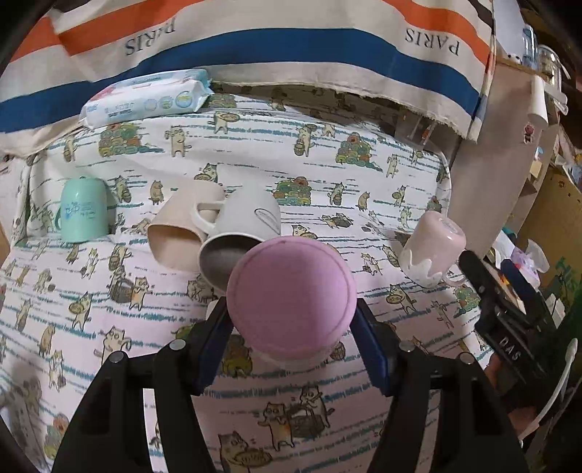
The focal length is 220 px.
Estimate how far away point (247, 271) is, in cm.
10.6
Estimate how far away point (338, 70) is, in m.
0.252
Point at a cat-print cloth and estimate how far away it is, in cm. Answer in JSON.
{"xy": [108, 298], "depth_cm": 17.7}
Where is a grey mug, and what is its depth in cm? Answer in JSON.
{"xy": [240, 232], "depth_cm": 18.5}
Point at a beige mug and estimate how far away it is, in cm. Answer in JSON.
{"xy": [182, 226], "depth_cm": 19.7}
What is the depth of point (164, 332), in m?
0.177
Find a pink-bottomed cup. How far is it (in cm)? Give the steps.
Pixel: (291, 295)
Edges: (231, 272), (349, 323)
Size in the image = √((349 - 231)² + (323 - 272)²) = 129 px
Physical size ≈ 6.0 cm
Depth = focal length · physical size / size in the image = 220 · 6.0 / 129 = 10.2 cm
